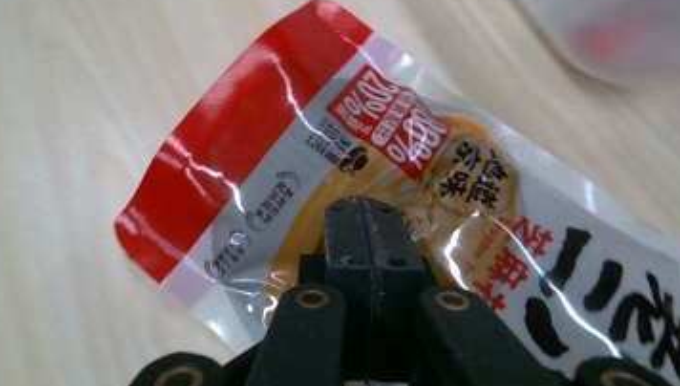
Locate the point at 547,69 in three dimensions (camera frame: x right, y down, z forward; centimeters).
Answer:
(6.3, -3.7, 13.0)

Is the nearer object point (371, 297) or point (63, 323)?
point (371, 297)

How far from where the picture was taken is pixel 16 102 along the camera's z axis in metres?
0.12

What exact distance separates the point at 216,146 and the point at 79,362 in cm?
6.8

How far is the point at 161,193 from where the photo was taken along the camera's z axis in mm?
112

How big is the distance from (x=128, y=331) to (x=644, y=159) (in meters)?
0.15

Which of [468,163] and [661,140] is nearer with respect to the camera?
[468,163]

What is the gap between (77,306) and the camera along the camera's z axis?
10.8cm

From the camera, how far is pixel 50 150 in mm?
121

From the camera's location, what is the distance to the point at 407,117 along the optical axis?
11.1 centimetres

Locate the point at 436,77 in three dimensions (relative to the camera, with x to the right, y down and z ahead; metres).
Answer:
(0.029, -0.035, 0.129)

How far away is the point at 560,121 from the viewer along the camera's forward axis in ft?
0.41

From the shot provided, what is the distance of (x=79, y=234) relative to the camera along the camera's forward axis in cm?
11.4

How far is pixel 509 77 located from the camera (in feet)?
0.42

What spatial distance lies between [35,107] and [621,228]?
16.9 cm

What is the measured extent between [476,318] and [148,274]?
8.6cm

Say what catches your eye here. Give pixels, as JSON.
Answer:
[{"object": "pouch", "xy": [295, 163]}]

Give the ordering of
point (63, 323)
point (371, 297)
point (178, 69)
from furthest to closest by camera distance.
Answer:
point (178, 69), point (63, 323), point (371, 297)
